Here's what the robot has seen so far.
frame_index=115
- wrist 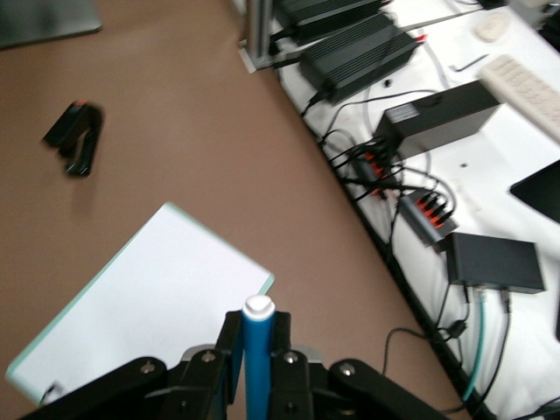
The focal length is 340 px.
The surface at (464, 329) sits 51.0 cm from the camera.
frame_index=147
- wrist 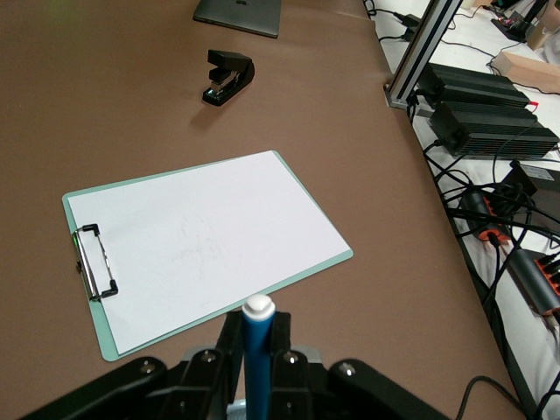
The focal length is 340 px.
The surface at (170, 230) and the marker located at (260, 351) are 29.6 cm apart.
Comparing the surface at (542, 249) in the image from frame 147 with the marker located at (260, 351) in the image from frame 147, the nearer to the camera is the marker located at (260, 351) in the image from frame 147.
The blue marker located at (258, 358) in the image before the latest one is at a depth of 15.6 cm.
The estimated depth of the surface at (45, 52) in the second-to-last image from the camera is 67.2 cm.
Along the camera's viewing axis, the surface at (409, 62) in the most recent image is 72.1 cm out.
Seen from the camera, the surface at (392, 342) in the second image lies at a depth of 38.4 cm.
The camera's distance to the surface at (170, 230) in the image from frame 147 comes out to 41.3 cm.
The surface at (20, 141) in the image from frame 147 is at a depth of 45.3 cm.
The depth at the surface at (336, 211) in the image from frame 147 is 50.0 cm.
